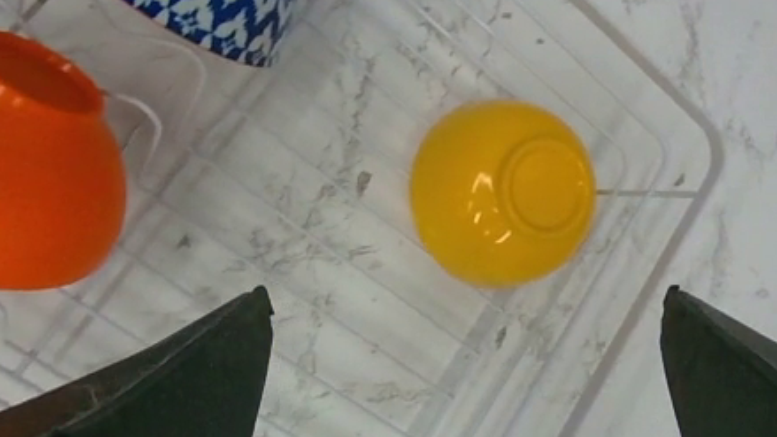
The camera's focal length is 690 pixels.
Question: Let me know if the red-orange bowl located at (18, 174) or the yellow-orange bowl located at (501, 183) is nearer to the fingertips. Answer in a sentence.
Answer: Of the red-orange bowl located at (18, 174) and the yellow-orange bowl located at (501, 183), the fingers are closer to the red-orange bowl.

